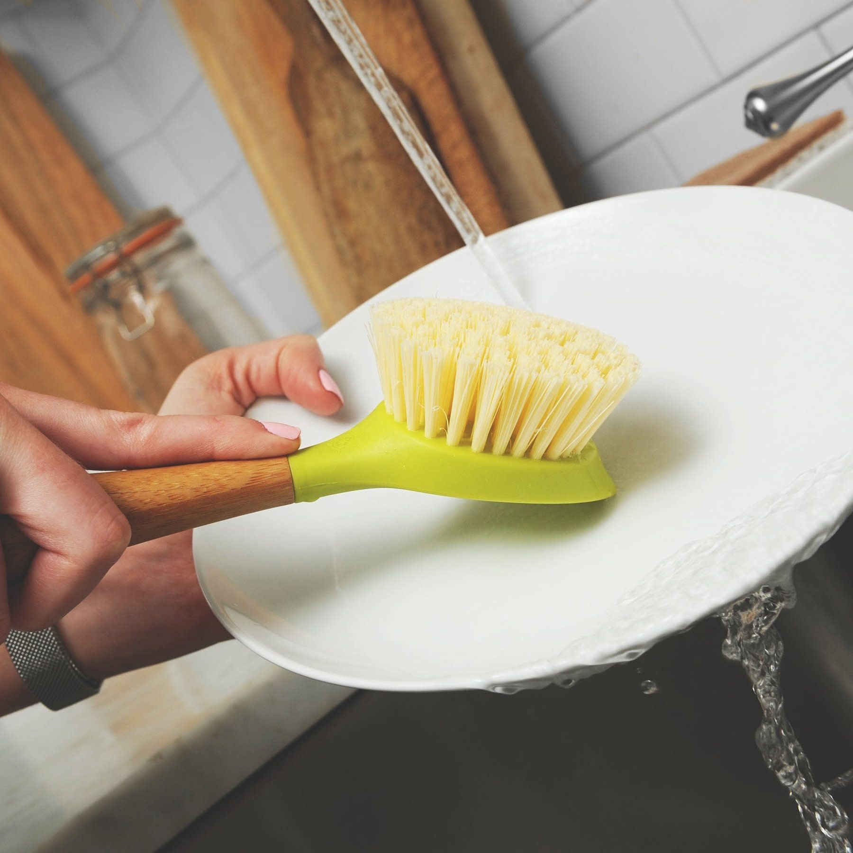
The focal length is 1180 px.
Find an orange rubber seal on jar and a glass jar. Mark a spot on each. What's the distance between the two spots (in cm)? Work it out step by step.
Orange rubber seal on jar: at (124, 251), depth ≈ 74.6 cm
Glass jar: at (158, 303), depth ≈ 79.5 cm
Difference across the image ≈ 3.0 cm
Depth difference = 79.5 − 74.6 = 4.9 cm
Straight-line distance = √(difference across the image² + depth difference²) = √(3.0² + 4.9²) = 5.7 cm
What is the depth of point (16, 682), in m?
0.525
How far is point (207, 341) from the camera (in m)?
0.827
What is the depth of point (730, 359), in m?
0.457
